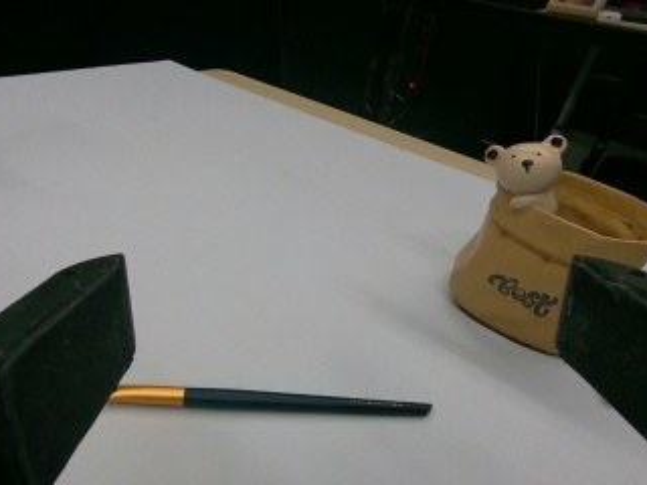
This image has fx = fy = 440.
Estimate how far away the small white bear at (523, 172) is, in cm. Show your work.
Physical size ≈ 3.0 cm
Edge pixels: (520, 207), (527, 143)
Apparent size = √((527 − 520)² + (207 − 143)²) = 64 px
Depth = focal length × physical size / apparent size = 440 × 3.0 / 64 = 20.6 cm
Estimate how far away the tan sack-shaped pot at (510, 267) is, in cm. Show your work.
Physical size ≈ 9.7 cm
Edge pixels: (506, 334), (600, 184)
Apparent size = √((600 − 506)² + (334 − 184)²) = 177 px
Depth = focal length × physical size / apparent size = 440 × 9.7 / 177 = 24.1 cm
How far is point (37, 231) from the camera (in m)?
0.276
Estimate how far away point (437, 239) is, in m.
0.321
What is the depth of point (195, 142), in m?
0.417
